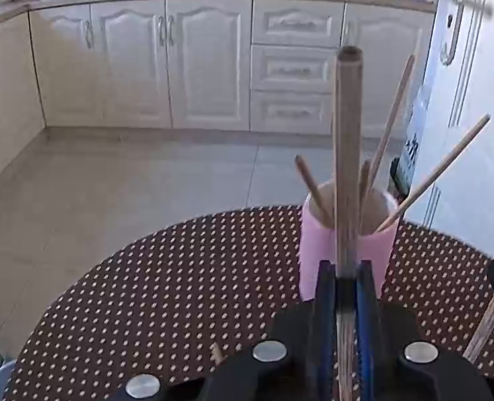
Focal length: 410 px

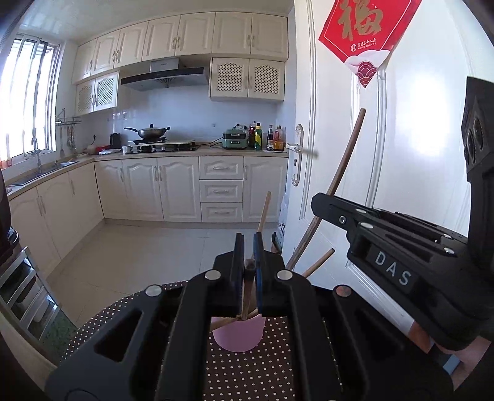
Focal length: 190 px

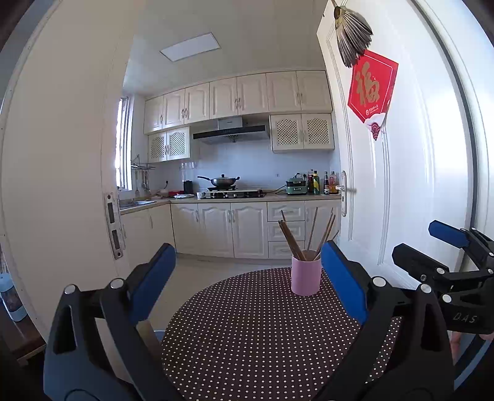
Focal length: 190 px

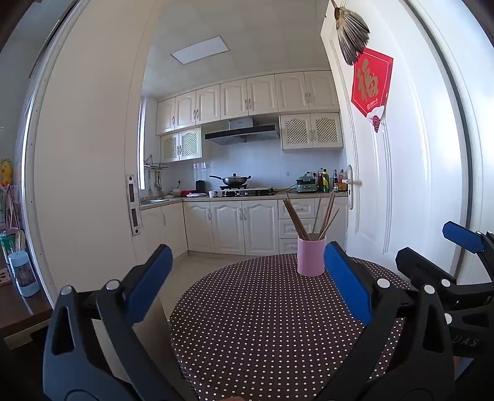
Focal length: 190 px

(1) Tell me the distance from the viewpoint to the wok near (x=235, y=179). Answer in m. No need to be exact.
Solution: 2.3 metres
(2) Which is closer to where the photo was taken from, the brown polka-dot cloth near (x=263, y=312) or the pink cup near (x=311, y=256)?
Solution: the brown polka-dot cloth
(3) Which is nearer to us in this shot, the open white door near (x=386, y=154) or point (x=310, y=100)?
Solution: the open white door near (x=386, y=154)
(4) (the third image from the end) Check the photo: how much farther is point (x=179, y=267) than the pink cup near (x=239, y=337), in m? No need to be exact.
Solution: 1.1 metres
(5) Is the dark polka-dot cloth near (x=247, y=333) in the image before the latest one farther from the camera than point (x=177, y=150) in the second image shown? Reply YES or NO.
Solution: NO
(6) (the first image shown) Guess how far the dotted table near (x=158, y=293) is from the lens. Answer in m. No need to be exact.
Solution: 0.4 metres
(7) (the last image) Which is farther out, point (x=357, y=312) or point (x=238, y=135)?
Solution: point (x=238, y=135)
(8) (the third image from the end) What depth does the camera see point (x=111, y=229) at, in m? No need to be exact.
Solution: 1.6 metres
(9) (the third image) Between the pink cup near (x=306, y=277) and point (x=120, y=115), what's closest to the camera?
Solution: the pink cup near (x=306, y=277)
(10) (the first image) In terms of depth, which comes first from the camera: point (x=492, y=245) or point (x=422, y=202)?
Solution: point (x=492, y=245)
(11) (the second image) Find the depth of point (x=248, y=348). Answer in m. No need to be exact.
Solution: 0.2 metres
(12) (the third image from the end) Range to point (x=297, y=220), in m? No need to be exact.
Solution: 0.8 metres
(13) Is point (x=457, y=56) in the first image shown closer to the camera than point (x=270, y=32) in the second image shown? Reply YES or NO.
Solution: YES
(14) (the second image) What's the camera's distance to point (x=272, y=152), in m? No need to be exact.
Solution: 1.7 metres
